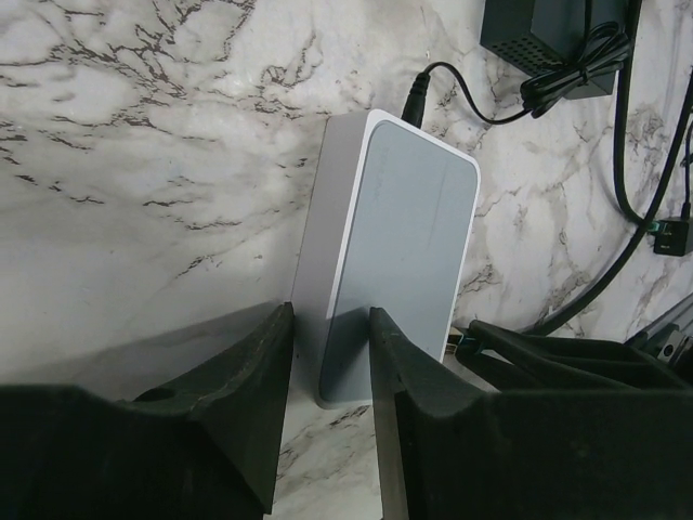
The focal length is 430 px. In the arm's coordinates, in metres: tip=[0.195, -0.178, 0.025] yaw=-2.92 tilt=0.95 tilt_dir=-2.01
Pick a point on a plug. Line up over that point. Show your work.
Plug: pixel (675, 237)
Where the gripper would land: (331, 318)
Offset right in the image ≈ 0.424 m
Offset up in the image ≈ -0.002 m
Image right, in the arm's axes = (cos(yaw), sin(yaw)) = (cos(-2.92), sin(-2.92)) = (-0.976, -0.220)
Image up, in the arm's axes = (-sin(yaw), cos(yaw)) = (0.220, -0.976)
Move = offset right * image right + offset up * image up = 0.424 * (-0.976, -0.220) + (-0.002) * (0.220, -0.976) = (-0.414, -0.091) m
Target = tip + move = (0.195, -0.178) + (-0.414, -0.091) = (-0.219, -0.269) m
Distance to move = sqrt((-0.414)^2 + (-0.091)^2) = 0.424 m
Lined up already (within 0.02 m)? 0.424 >= 0.02, so no
